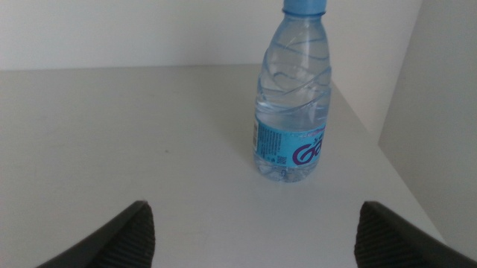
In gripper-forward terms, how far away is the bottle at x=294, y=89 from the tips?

Estimated 159 millimeters.

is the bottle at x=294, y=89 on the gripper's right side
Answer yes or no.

Yes

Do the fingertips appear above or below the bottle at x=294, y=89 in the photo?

The fingertips appear below the bottle at x=294, y=89 in the photo.

